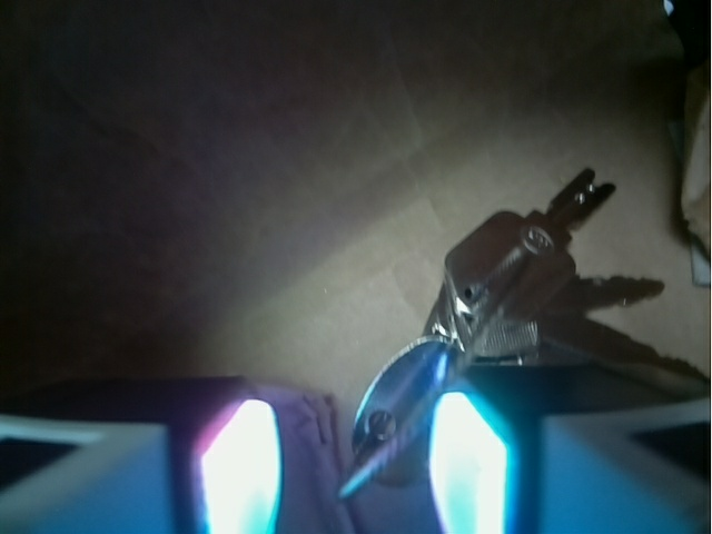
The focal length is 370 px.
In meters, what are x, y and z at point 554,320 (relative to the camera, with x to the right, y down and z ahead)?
(0.047, 0.011, 0.078)

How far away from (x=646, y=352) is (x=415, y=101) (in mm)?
77

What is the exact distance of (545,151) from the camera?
0.092 metres

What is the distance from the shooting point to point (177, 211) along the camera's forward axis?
0.259 feet

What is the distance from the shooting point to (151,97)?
0.063 meters

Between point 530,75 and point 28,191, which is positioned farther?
point 530,75

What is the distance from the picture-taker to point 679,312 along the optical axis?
0.075 meters

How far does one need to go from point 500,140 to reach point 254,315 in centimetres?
7.8

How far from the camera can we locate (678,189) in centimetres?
8.3

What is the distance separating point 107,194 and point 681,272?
124mm

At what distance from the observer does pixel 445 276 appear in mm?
85

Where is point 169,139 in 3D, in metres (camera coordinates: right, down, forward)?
(-0.033, -0.026, 0.070)

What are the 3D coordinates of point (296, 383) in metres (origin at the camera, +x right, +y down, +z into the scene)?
(-0.010, 0.026, 0.084)

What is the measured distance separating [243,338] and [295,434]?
26 mm

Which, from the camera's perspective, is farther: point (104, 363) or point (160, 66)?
point (104, 363)

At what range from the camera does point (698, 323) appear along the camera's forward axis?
0.240 feet

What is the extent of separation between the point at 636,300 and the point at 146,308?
0.113 m

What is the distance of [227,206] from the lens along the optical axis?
0.084 metres

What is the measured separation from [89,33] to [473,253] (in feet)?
0.274

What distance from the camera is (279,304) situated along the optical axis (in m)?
0.091
